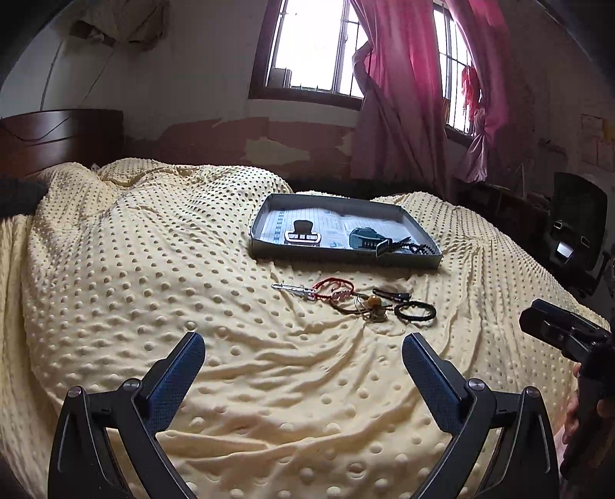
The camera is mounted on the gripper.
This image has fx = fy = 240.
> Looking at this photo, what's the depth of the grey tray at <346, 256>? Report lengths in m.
0.375 m
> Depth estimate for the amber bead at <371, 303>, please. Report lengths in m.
0.269 m
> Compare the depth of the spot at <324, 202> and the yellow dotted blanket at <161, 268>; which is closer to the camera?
the yellow dotted blanket at <161, 268>
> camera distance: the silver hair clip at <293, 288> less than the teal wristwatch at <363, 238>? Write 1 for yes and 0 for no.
1
